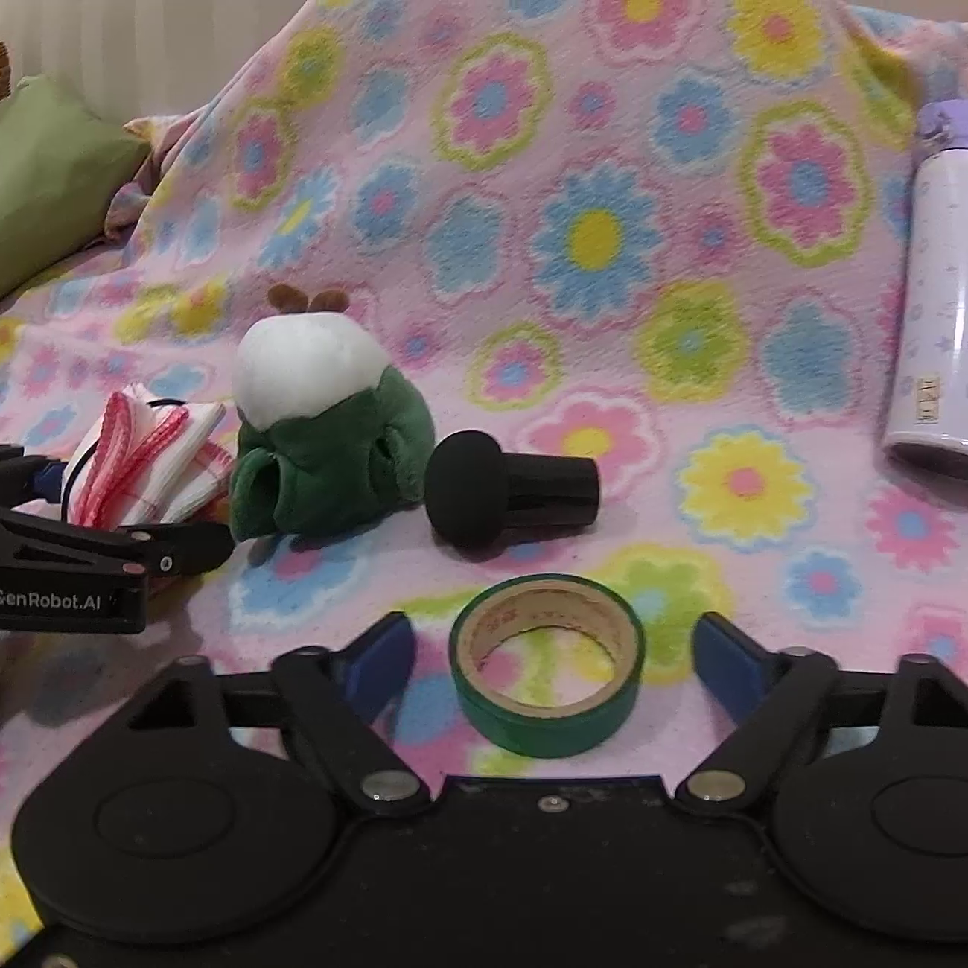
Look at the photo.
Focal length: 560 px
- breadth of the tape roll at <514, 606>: 45mm
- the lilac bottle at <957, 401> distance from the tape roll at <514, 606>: 176mm
